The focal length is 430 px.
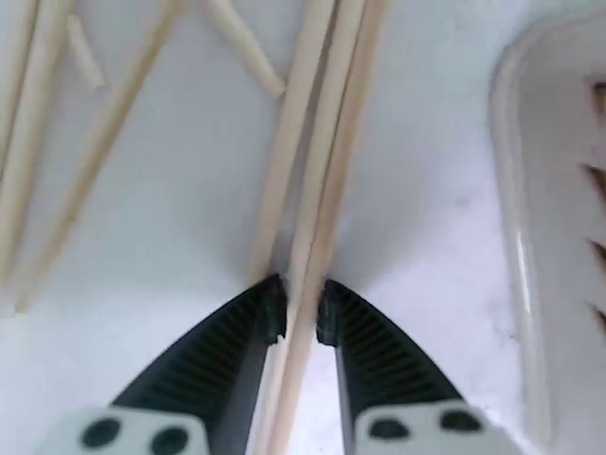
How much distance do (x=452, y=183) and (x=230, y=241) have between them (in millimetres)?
63

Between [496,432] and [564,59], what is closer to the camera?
[496,432]

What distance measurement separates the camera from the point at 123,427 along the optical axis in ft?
0.242

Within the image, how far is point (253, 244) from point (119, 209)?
3.7 centimetres

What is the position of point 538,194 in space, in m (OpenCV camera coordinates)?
(0.061, -0.009, 0.116)

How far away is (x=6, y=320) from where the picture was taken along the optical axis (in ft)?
0.423

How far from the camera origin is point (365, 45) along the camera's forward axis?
0.102 metres

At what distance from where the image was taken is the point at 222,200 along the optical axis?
117 mm

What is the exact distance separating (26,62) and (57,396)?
0.341 feet

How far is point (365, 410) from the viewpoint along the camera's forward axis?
0.081 metres

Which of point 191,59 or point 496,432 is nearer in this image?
point 496,432

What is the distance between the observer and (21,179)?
4.40 inches

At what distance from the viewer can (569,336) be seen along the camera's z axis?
0.135 metres

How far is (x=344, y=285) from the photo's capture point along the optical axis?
126 millimetres

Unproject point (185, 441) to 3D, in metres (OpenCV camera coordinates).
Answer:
(-0.022, 0.036, 0.073)

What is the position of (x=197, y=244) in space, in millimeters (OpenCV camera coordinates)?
(-33, 5, 122)

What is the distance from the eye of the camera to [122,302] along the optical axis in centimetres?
12.8

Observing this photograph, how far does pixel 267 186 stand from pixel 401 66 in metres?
0.045

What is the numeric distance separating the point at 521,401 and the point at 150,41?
0.155 meters

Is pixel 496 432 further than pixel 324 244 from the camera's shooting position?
No

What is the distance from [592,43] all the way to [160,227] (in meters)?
0.120
